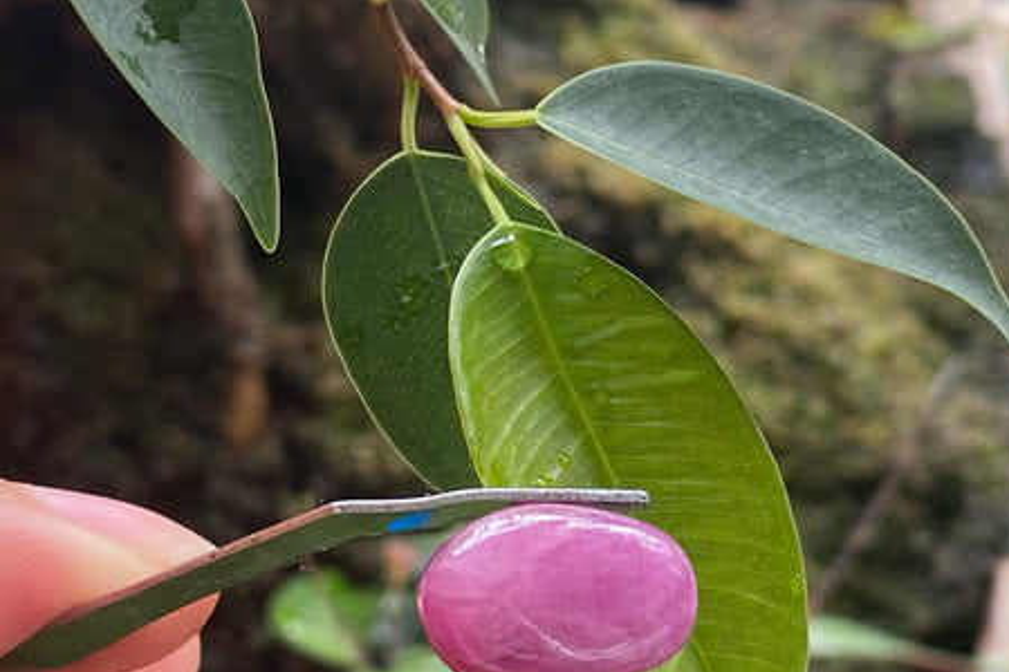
**From where this photo was taken, how far away is the pink oval gemstone at x=557, y=599, in millimetres? Write numbers in words.**
one hundred thirty-three millimetres

**Please tell me the depth of point x=691, y=92 as seen from the camera. Answer in millimetres. Write numbers in words.**
one hundred fifty-two millimetres

**Please tell me the depth of the green leaf at x=676, y=444 as seen from the camera. Answer in millimetres. Write numbers in words.**
one hundred forty-six millimetres

